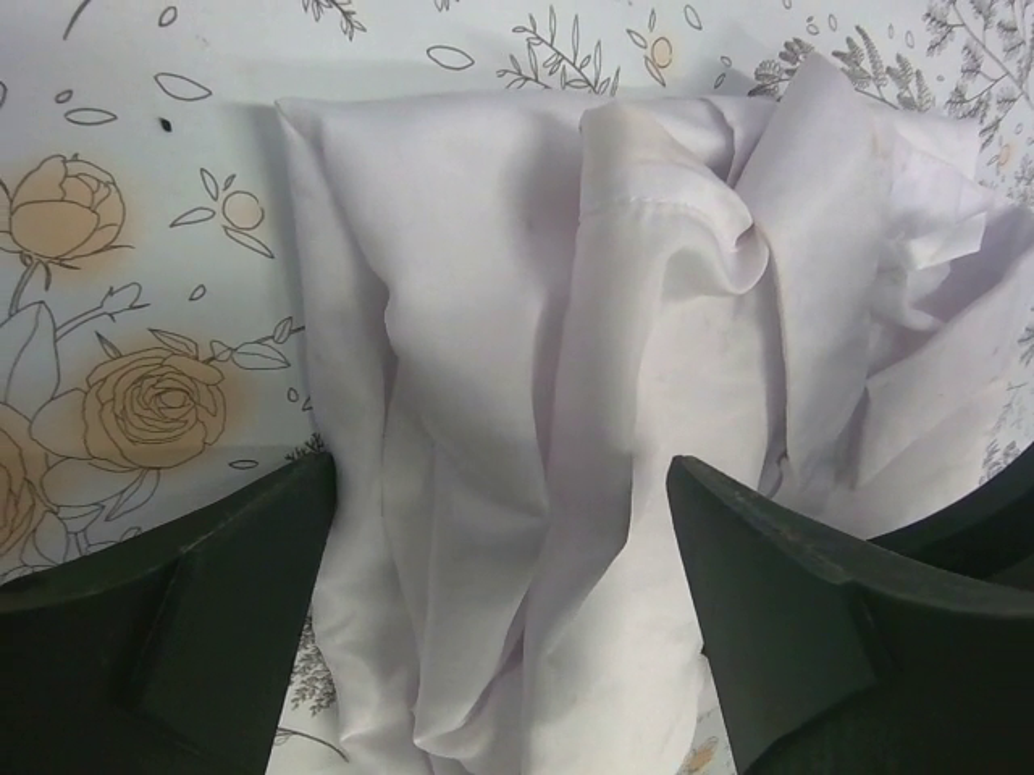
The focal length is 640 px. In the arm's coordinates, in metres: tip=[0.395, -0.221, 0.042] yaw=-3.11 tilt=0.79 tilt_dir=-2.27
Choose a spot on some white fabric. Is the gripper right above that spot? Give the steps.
White fabric: at (554, 307)
Where the gripper would land: (498, 469)
Error right in the picture: about 0.009 m
Error up in the picture: about 0.039 m
Picture right, in the arm's axes = (cos(yaw), sin(yaw)) = (cos(-3.11), sin(-3.11)) = (-1.000, -0.032)
Picture up, in the arm's axes = (-sin(yaw), cos(yaw)) = (0.032, -1.000)
Move = error right * picture right + error up * picture up = 0.009 * (-1.000, -0.032) + 0.039 * (0.032, -1.000) = (-0.008, -0.039) m
New position = tip + move = (0.395, -0.221) + (-0.008, -0.039) = (0.387, -0.260) m
Distance to move = sqrt((-0.008)^2 + (-0.039)^2) = 0.040 m
Lined up (within 0.02 m)? 0.040 >= 0.02, so no
